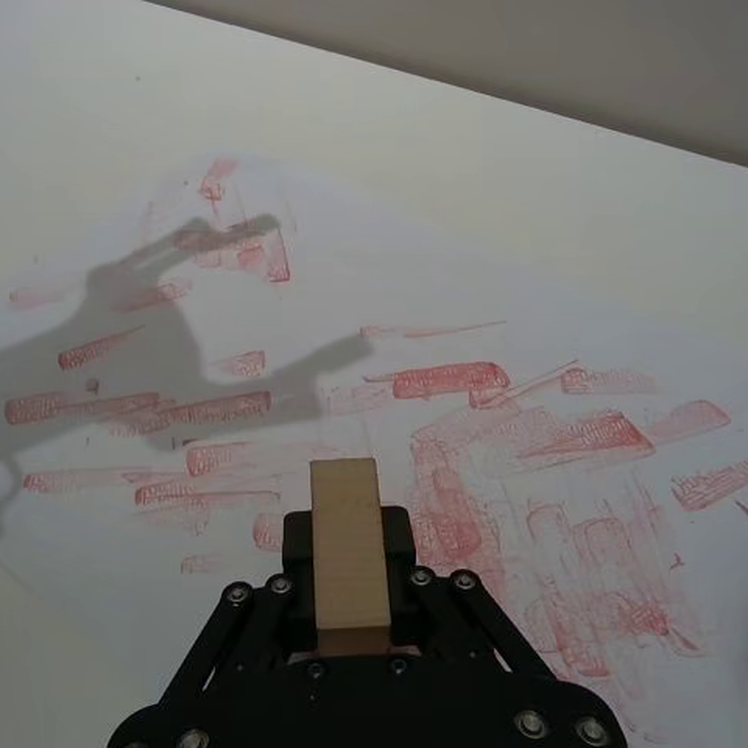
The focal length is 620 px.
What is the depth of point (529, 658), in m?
0.13
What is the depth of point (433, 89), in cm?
35.6
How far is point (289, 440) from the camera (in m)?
0.25
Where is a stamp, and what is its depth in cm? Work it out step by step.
Position in the image: (346, 508)
Edge pixels: (314, 558), (384, 555)
Span in pixels = √((384 − 314)² + (558 − 555)²) = 70 px
Actual span ≈ 1.7 cm
Distance = focal length × actual span ÷ span in pixels = 620 × 1.7 ÷ 70 = 15.1 cm
